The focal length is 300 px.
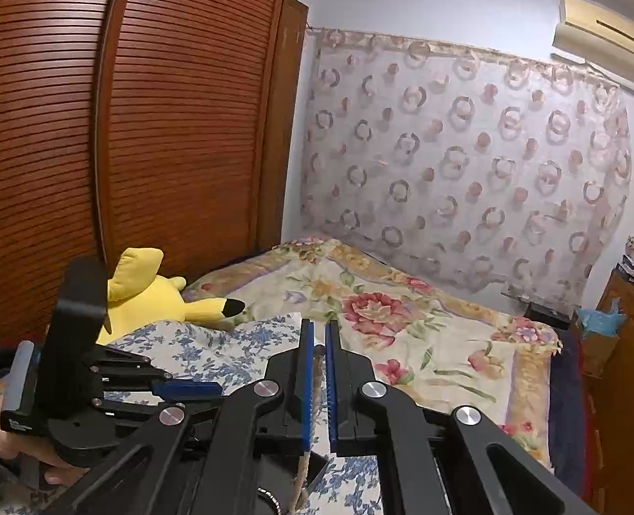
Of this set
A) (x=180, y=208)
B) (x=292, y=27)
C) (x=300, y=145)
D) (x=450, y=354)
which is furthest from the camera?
(x=300, y=145)

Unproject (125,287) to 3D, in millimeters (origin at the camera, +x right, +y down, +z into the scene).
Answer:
(-446, 71, 599)

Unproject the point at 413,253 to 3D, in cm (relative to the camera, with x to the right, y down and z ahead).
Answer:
(66.0, -2.6, 200.8)

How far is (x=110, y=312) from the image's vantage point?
59.0cm

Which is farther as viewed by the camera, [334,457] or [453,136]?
[453,136]

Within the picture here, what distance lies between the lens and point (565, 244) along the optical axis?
1404mm

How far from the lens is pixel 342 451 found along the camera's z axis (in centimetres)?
6.8

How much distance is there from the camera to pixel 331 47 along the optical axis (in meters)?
1.821

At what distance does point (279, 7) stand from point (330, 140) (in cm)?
116.9

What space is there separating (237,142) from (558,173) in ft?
5.848

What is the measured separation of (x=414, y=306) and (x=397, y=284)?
0.160 m

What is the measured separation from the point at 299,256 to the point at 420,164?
1.061 metres

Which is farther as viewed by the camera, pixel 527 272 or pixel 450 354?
pixel 527 272

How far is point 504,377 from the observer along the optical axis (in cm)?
79.4

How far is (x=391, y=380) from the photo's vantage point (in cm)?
77.8

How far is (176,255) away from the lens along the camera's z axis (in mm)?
1041

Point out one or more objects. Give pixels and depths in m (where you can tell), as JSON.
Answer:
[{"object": "wardrobe", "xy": [100, 121], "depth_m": 0.613}, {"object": "long beige bead necklace", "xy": [303, 473]}]

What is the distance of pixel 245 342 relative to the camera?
0.742 metres
